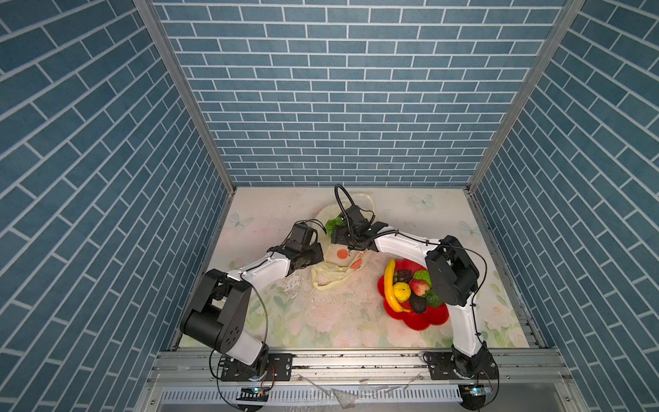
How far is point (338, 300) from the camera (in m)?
0.882
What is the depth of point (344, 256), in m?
0.992
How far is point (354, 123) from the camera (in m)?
1.008
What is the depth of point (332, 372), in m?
0.745
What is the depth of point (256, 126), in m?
1.019
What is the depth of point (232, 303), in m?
0.451
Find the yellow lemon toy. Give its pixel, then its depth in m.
(402, 291), 0.844 m
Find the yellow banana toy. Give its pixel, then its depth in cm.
(389, 273), 87.2 cm
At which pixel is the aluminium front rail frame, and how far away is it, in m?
(319, 382), 0.732 m
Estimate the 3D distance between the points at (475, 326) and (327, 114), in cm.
83.7
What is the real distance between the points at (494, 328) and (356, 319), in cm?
45.4
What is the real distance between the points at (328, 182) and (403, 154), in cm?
37.9
